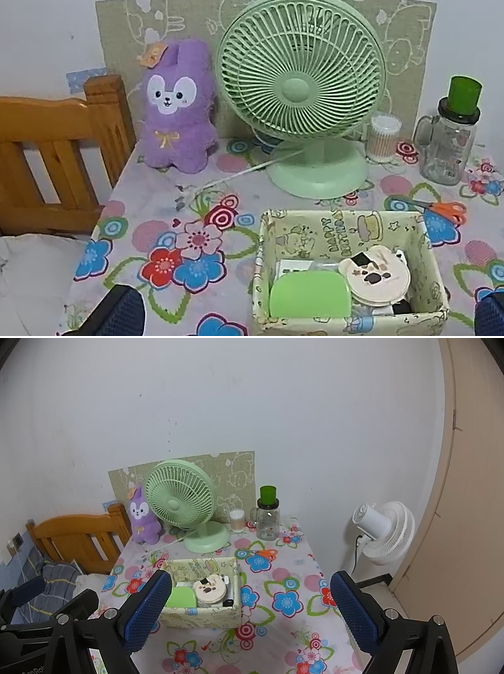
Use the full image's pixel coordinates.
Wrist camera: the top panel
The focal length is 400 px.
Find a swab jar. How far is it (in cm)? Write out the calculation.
Pixel: (384, 136)
Edge pixels: (380, 160), (386, 114)
Size in pixels = √((386 − 380)² + (160 − 114)²) = 46 px
Real size ≈ 8.6 cm
Distance from the camera = focal length × real size ÷ size in pixels = 400 × 8.6 ÷ 46 = 74.8 cm
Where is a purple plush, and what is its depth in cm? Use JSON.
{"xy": [176, 109], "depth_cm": 63.7}
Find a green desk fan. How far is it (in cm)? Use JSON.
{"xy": [302, 90], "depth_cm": 48.7}
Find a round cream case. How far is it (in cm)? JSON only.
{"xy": [377, 273], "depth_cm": 44.3}
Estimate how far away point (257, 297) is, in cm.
38.3
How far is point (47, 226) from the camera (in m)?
0.87
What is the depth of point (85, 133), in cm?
71.7
